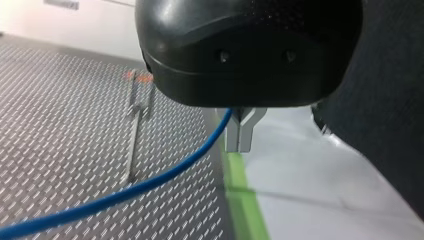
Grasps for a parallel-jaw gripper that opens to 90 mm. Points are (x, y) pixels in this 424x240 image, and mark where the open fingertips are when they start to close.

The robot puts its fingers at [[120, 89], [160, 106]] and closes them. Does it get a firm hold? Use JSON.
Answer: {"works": true}

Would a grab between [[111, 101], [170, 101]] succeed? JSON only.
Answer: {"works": true}

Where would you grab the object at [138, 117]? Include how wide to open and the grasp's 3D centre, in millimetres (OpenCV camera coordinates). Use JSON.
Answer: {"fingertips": [[119, 95], [160, 103]], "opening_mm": 51, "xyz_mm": [-97, -39, 390]}

